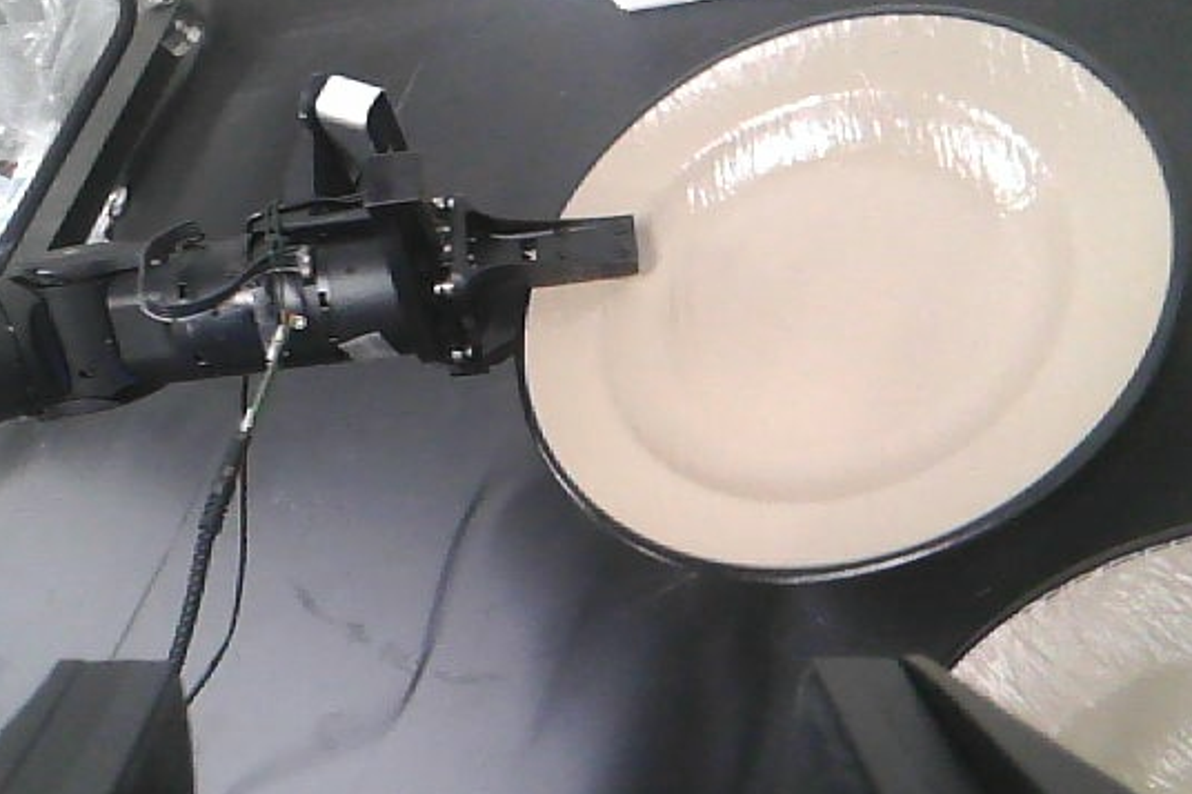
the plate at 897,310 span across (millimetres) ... 218
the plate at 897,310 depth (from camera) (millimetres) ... 375
